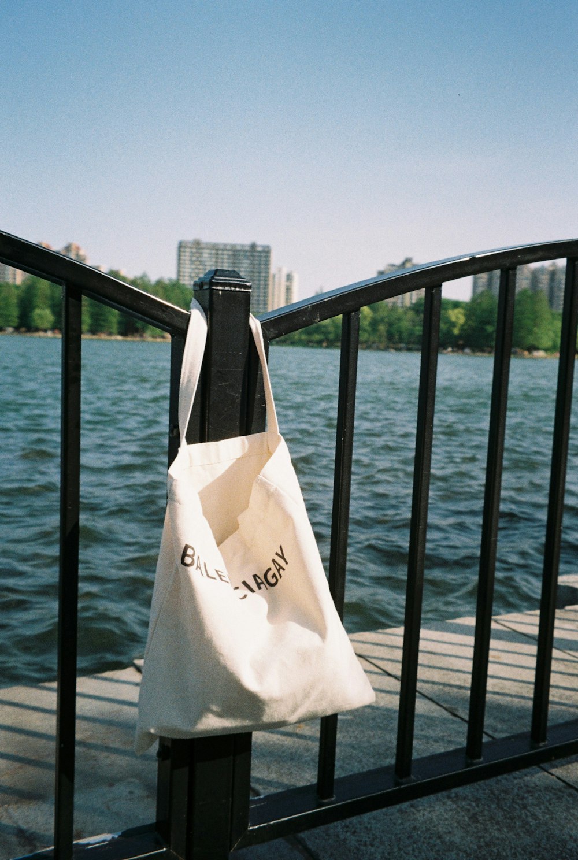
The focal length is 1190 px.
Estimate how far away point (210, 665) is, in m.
1.618
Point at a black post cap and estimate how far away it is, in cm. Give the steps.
Location: (223, 281)
Opposite edges: (195, 280), (250, 282)
Apparent size = √((250 − 195)² + (282 − 280)²) = 55 px
Actual size ≈ 8.3 cm
Distance from the camera = focal length × actual size ÷ apparent size = 1190 × 8.3 ÷ 55 = 179.6 cm
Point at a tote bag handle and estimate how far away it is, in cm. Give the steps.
Location: (196, 366)
Opposite edges: (191, 302), (273, 445)
Apparent size = √((273 − 191)² + (445 − 302)²) = 165 px
Actual size ≈ 24.0 cm
Distance from the camera = focal length × actual size ÷ apparent size = 1190 × 24.0 ÷ 165 = 173.1 cm
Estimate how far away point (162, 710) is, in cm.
163.3
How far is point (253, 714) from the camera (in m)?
1.672
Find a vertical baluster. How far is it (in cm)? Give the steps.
Location: (67, 574)
Opposite edges: (63, 857), (71, 290)
Apparent size = √((71 − 63)² + (857 − 290)²) = 567 px
Actual size ≈ 83.7 cm
Distance from the camera = focal length × actual size ÷ apparent size = 1190 × 83.7 ÷ 567 = 175.7 cm
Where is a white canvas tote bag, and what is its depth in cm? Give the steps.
Location: (238, 590)
Opposite edges: (193, 301), (248, 727)
Apparent size = √((248 − 193)² + (727 − 301)²) = 430 px
Actual size ≈ 61.8 cm
Distance from the camera = focal length × actual size ÷ apparent size = 1190 × 61.8 ÷ 430 = 171.0 cm
